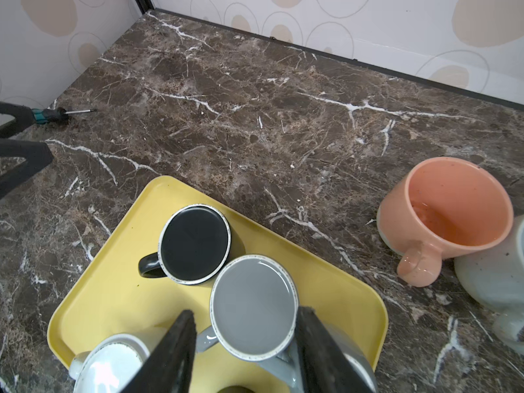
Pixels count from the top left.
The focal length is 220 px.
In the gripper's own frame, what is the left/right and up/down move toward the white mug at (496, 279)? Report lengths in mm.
right 241 mm and down 74 mm
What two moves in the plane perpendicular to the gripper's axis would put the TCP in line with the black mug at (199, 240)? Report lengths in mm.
left 46 mm and down 57 mm
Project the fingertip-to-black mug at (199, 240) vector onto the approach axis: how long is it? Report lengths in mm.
124 mm
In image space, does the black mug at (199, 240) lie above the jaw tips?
yes
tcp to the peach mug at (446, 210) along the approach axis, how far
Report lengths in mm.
170 mm
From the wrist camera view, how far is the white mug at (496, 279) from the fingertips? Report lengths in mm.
268 mm
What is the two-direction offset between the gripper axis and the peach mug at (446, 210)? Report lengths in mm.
right 251 mm and down 51 mm
